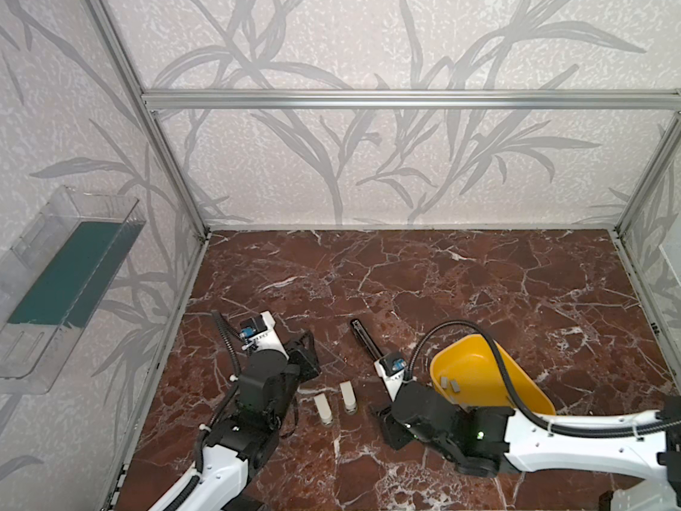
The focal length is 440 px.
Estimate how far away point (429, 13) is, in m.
0.854
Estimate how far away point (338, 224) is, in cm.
128.1
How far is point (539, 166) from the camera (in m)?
1.135
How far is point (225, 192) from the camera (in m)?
1.180
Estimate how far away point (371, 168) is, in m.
1.133
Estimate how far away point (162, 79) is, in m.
0.940
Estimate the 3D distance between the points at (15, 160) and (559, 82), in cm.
101.0
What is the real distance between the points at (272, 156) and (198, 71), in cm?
24.3
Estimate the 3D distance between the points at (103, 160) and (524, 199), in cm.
99.6
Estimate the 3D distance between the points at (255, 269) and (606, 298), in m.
0.891
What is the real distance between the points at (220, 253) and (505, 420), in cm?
89.2
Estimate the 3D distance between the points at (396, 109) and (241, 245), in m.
0.550
